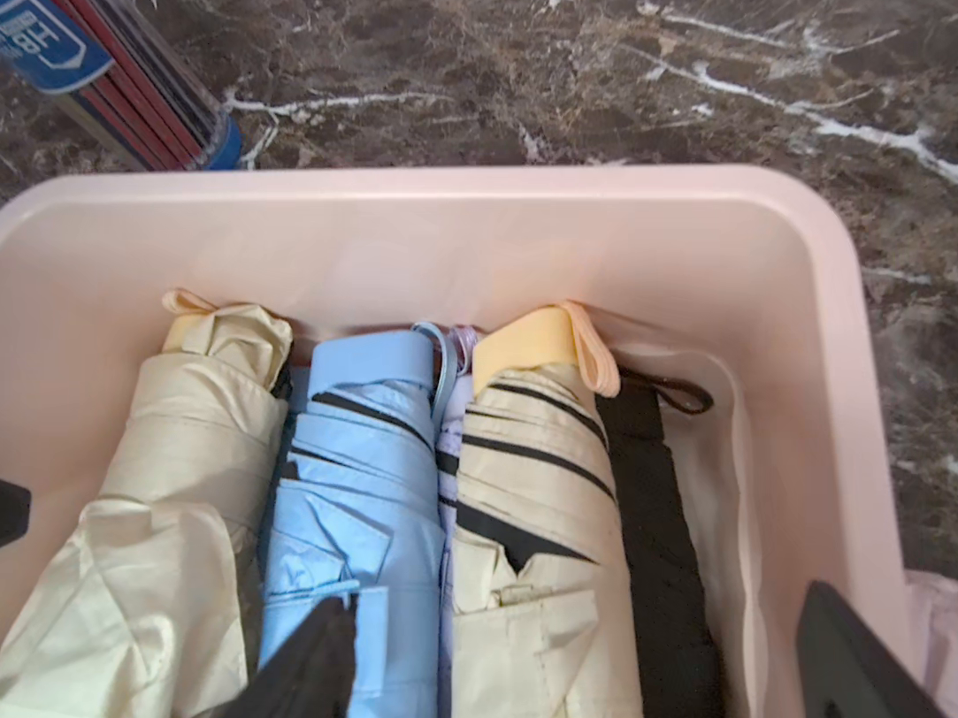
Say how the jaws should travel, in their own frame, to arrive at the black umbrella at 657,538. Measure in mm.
38 millimetres to the right, 96 millimetres down, 105 millimetres forward

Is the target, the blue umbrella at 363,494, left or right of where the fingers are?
left

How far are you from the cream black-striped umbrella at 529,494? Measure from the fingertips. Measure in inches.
4.1 inches

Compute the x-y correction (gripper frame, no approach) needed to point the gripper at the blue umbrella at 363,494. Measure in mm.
71 millimetres to the left, 69 millimetres down

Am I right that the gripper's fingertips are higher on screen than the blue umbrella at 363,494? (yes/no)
no

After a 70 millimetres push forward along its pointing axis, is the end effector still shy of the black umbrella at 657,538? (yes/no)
yes

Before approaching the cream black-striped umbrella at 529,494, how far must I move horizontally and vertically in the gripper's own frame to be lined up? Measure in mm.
10 millimetres to the left, 56 millimetres down

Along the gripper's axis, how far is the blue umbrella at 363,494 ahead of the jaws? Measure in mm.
99 millimetres

